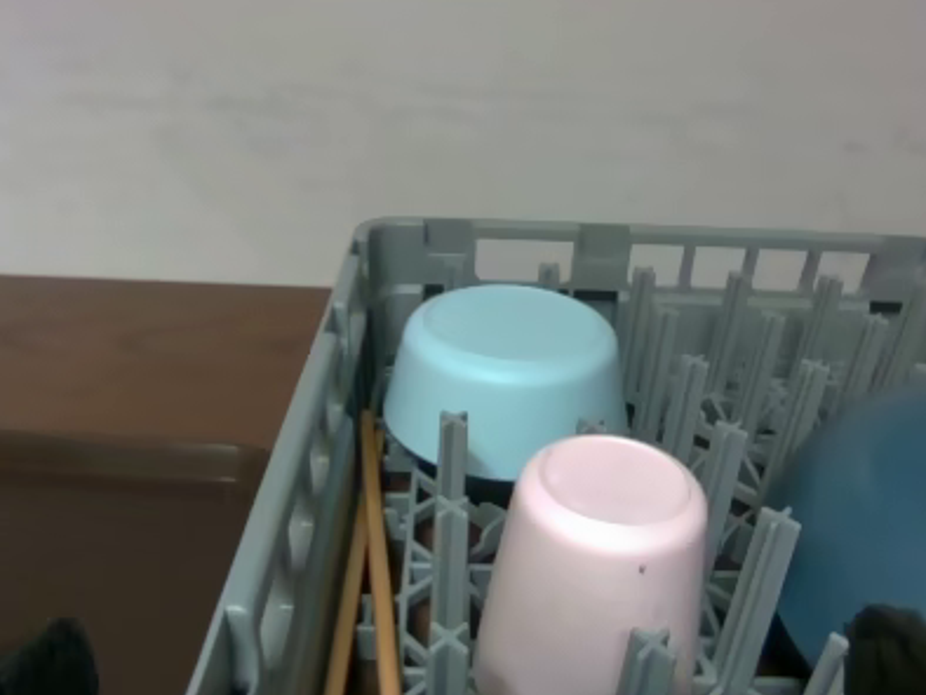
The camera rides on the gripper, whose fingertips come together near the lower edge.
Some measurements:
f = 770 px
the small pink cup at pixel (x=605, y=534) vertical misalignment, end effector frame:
4.9 cm down
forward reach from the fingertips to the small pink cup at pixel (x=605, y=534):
10.2 cm
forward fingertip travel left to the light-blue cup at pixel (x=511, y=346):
23.7 cm
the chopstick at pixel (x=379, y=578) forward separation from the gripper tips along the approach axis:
17.6 cm
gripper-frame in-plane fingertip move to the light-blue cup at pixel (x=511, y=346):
2.3 cm right, 4.5 cm down
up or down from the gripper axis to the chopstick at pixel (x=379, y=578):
down
